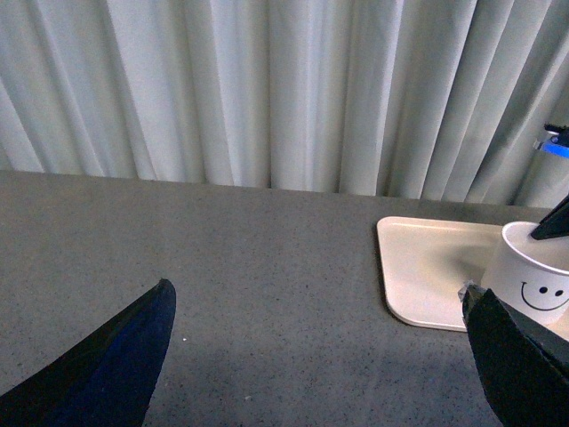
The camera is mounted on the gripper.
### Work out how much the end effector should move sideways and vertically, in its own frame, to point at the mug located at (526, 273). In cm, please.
You'd move 23.8 centimeters to the right and 15.8 centimeters down.

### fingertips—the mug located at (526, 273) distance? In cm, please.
The gap is 35.1 centimeters.

